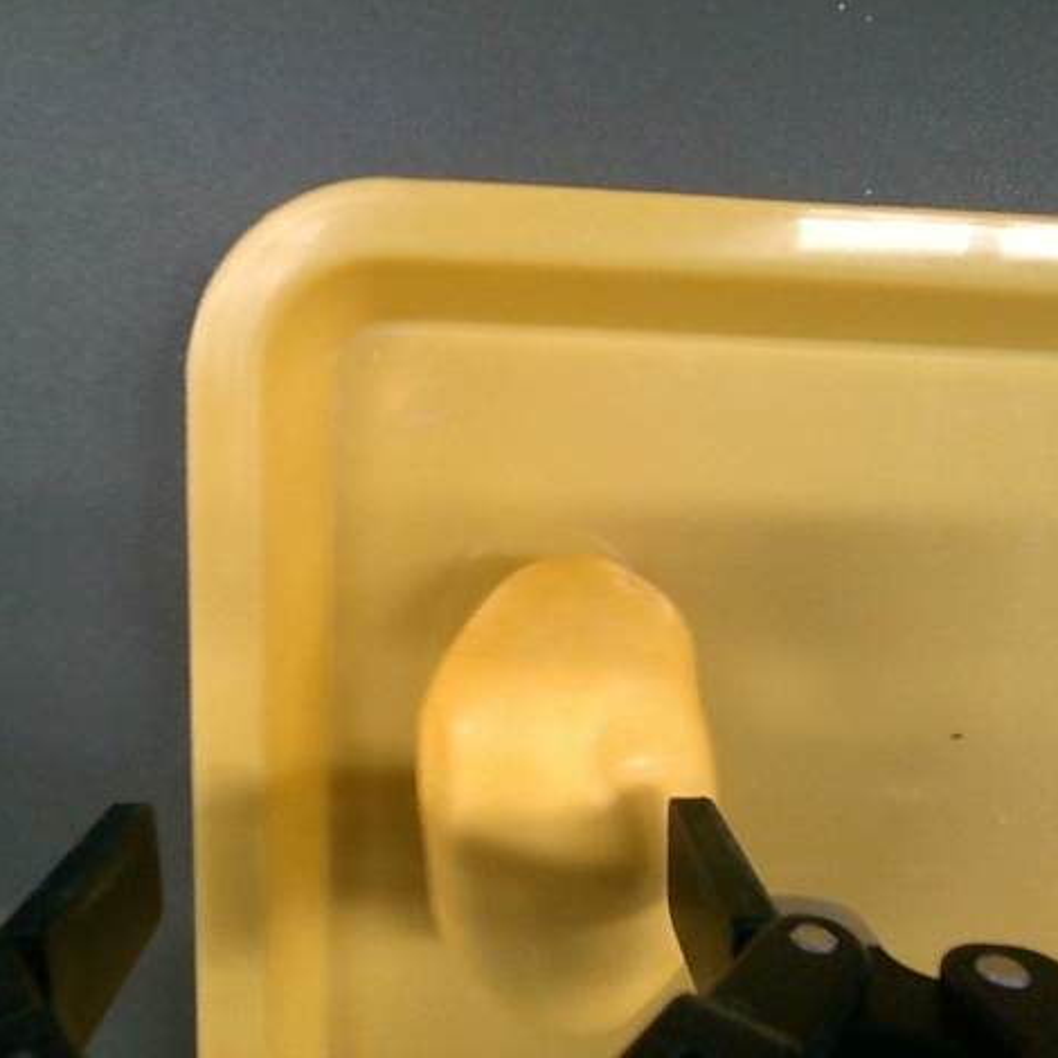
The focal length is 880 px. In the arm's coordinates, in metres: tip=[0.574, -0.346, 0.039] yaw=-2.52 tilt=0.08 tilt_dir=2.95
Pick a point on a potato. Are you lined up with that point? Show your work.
Potato: pixel (559, 766)
Going straight down, the gripper lands at: (416, 836)
Offset right in the picture: about 0.027 m
Offset up in the picture: about 0.016 m
Picture right, in the arm's axes = (cos(yaw), sin(yaw)) = (cos(-2.52), sin(-2.52)) = (-0.813, -0.582)
Picture up, in the arm's axes = (-sin(yaw), cos(yaw)) = (0.582, -0.813)
Move = offset right * picture right + offset up * picture up = 0.027 * (-0.813, -0.582) + 0.016 * (0.582, -0.813) = (-0.013, -0.029) m
Goal = tip + move = (0.574, -0.346) + (-0.013, -0.029) = (0.561, -0.375) m
Length of the move = sqrt((-0.013)^2 + (-0.029)^2) = 0.032 m
Lined up (within 0.02 m)? 0.032 >= 0.02, so no
